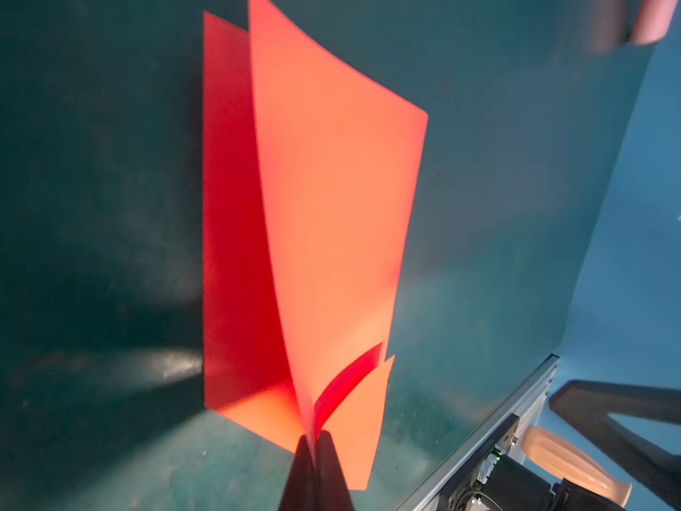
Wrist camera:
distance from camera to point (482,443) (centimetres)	34.7
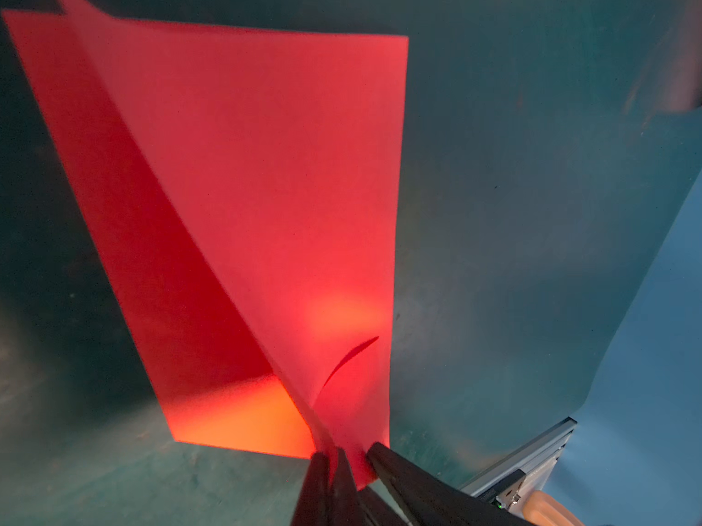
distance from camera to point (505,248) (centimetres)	19.3
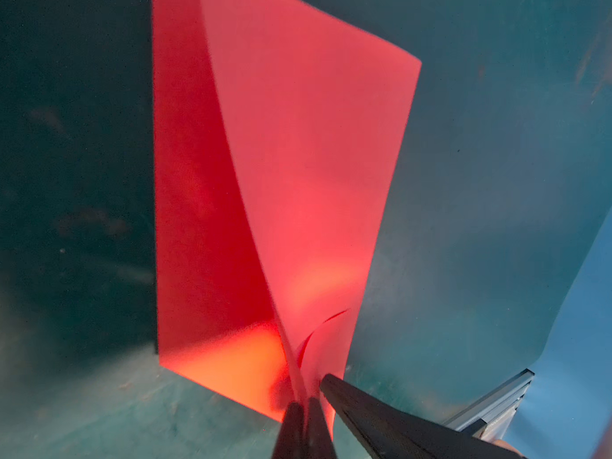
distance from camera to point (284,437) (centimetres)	7.4
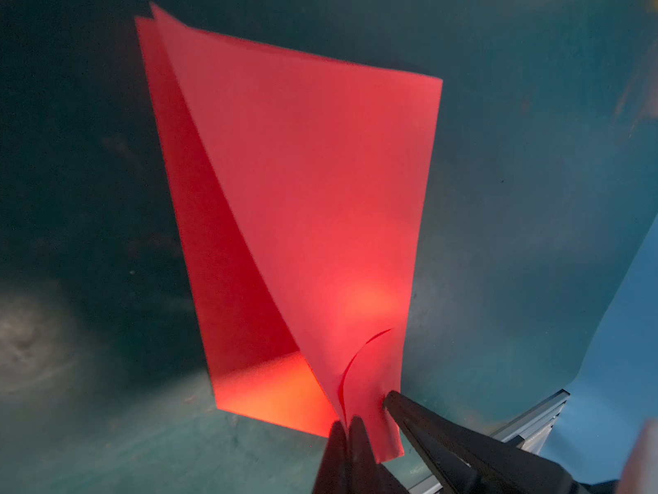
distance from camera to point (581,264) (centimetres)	27.5
